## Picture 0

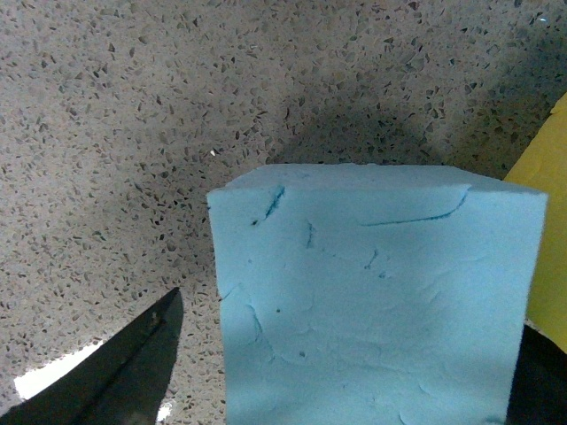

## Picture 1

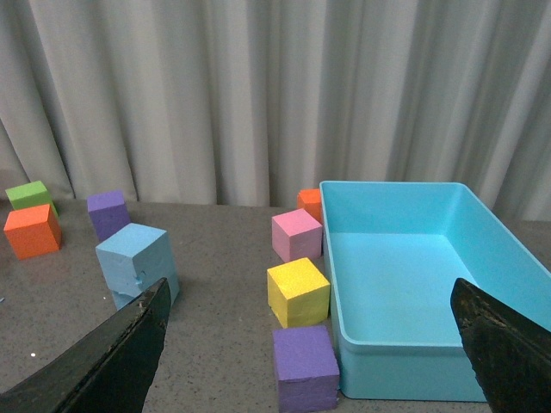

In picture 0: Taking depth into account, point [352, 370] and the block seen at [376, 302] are 1.5 cm apart.
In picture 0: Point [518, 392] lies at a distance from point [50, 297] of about 15.9 cm.
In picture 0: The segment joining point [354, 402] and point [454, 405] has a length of 2.0 cm.
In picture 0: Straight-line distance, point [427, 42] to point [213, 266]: 10.0 cm.
